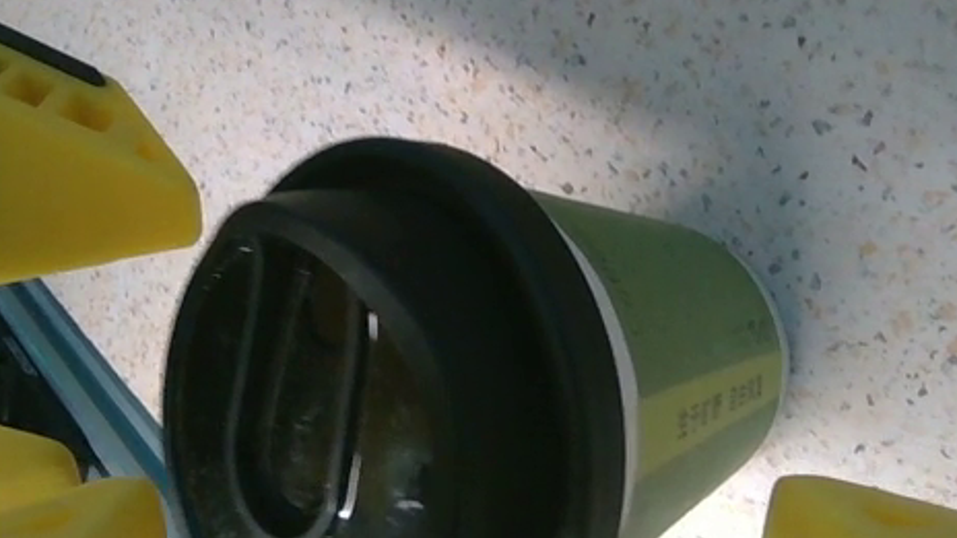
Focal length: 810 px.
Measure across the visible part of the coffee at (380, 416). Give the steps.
Real size ≈ 8.5 cm
Edge pixels: (170, 343), (674, 519)
Size in the image = √((674 - 170)² + (519 - 343)²) = 534 px
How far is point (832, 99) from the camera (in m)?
0.185
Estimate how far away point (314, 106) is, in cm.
31.0
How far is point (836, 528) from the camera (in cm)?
7.6
